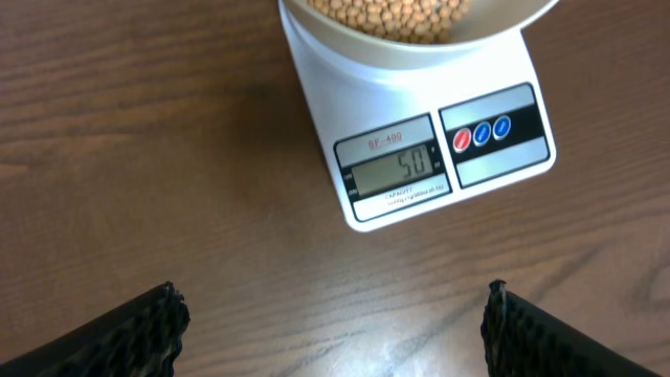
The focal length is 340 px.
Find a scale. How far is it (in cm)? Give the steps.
Location: (433, 132)
Edge pixels: (313, 119), (526, 50)
Apparent size = √((526 − 313)² + (119 − 50)²) = 224 px
Physical size ≈ 15.1 cm
Distance from the camera = focal length × physical size / apparent size = 340 × 15.1 / 224 = 22.9 cm
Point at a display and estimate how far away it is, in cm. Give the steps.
Location: (396, 169)
Edge pixels: (354, 181), (429, 158)
Apparent size = √((429 − 354)² + (181 − 158)²) = 78 px
Physical size ≈ 5.2 cm
Distance from the camera = focal length × physical size / apparent size = 340 × 5.2 / 78 = 22.7 cm
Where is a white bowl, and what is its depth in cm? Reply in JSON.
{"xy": [382, 51], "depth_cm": 14.9}
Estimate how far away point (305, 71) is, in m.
0.219
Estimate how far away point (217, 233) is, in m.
0.232
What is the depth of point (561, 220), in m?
0.243
